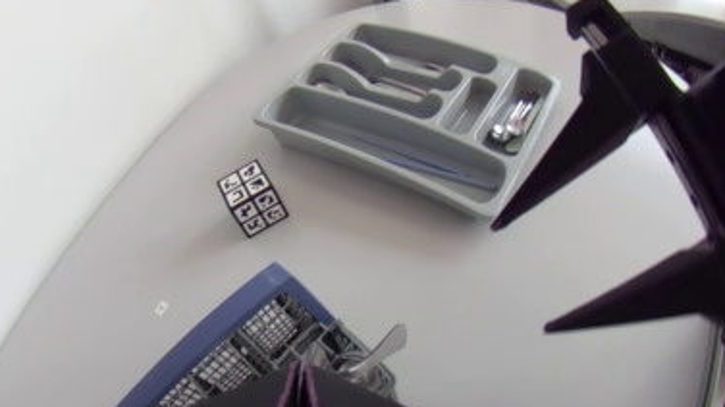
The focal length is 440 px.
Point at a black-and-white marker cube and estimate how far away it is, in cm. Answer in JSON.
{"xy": [251, 197], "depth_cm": 51.1}
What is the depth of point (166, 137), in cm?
75.2
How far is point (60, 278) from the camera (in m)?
0.65
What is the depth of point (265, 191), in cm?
51.2
